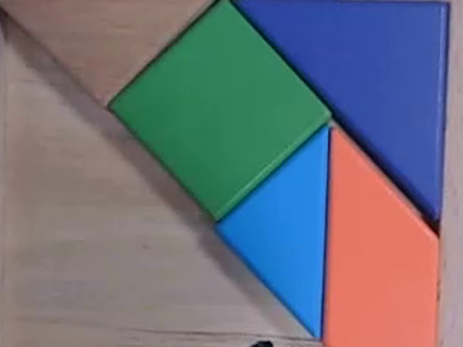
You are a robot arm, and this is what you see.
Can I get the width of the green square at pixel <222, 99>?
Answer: approx. 3.4 cm
